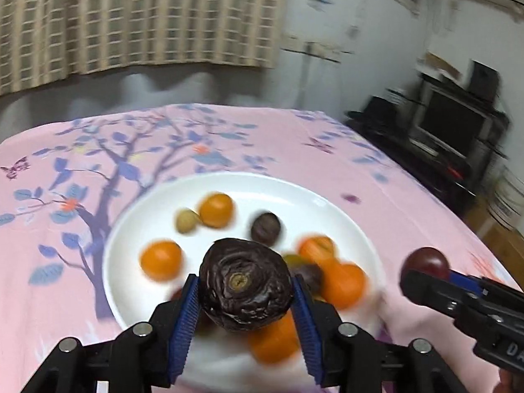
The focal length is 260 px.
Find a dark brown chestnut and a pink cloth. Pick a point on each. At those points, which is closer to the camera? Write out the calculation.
Dark brown chestnut: pixel (246, 290), depth ≈ 10.6 cm
Pink cloth: pixel (31, 228), depth ≈ 23.4 cm
Compare the depths: 10.6 < 23.4
Answer: dark brown chestnut
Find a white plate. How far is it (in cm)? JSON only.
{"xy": [221, 366], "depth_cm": 16.3}
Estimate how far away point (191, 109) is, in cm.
55.4
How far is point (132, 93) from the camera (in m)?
0.862
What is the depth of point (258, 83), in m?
1.033
